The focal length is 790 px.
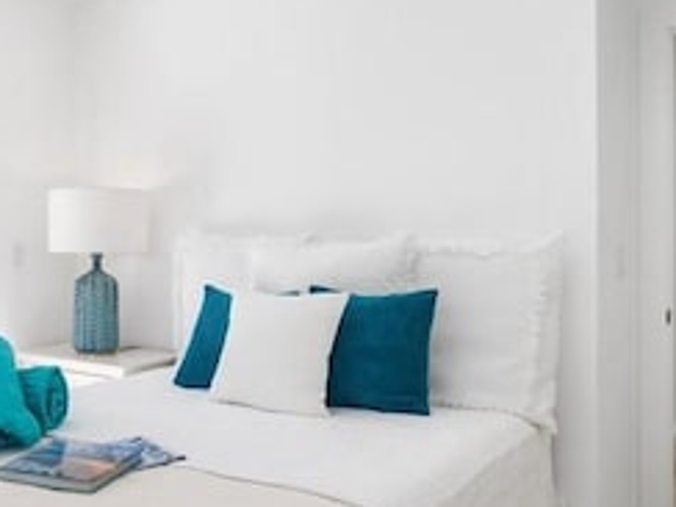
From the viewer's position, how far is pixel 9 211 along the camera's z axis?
3.66 meters

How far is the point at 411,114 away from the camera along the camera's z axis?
10.5 feet

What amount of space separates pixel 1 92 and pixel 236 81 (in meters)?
1.16

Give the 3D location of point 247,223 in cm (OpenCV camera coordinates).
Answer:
(-42, -14, 355)

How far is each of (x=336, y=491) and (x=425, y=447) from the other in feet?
1.57

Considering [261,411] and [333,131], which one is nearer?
[261,411]

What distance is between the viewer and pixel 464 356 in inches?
109

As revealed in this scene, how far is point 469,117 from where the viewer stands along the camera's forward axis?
3.11m

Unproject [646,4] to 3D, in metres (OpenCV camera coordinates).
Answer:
(1.20, -1.02, 3.57)

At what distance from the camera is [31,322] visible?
12.4ft

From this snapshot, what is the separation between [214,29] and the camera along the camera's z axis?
11.9 feet

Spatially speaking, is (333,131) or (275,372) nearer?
(275,372)

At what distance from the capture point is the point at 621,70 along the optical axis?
3333 millimetres

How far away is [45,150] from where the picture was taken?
3.87 m

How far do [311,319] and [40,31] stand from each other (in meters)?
2.37

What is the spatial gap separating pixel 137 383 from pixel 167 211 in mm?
1225

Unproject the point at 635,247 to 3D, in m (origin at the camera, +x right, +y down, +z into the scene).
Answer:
(1.14, -0.03, 3.54)

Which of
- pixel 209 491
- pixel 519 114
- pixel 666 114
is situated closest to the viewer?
pixel 209 491

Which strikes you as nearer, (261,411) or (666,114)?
(261,411)

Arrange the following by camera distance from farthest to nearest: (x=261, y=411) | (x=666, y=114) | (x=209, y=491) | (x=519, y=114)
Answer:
(x=666, y=114)
(x=519, y=114)
(x=261, y=411)
(x=209, y=491)

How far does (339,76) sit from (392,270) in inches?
37.3

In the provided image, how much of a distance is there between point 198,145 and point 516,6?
1.49 m

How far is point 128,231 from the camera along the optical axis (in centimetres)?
355
